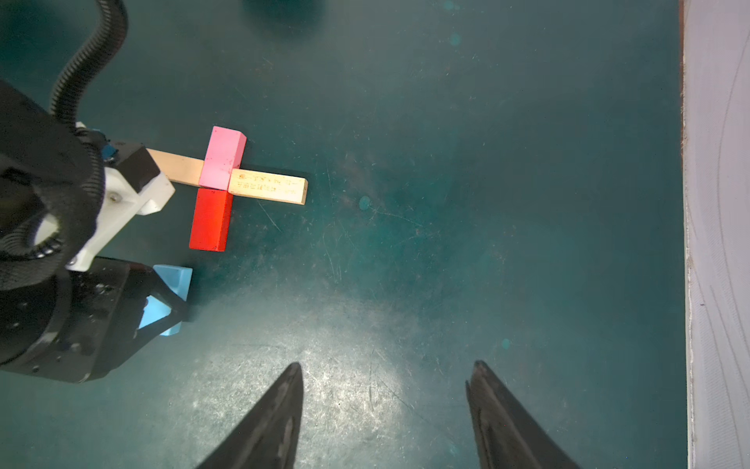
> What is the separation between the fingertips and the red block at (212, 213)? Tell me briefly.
Straight-line range from the fingertips to the red block at (212, 213): 257 mm.
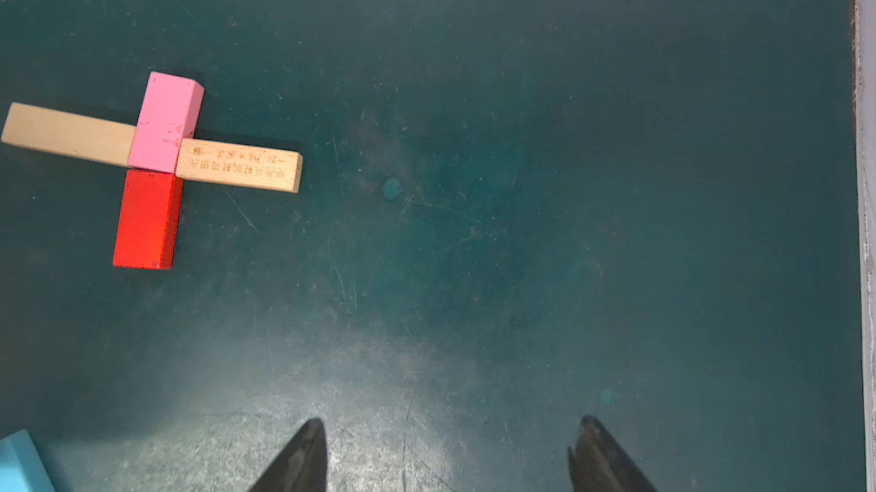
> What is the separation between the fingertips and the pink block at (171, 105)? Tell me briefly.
Straight-line range from the fingertips to the pink block at (171, 105): 287 mm.
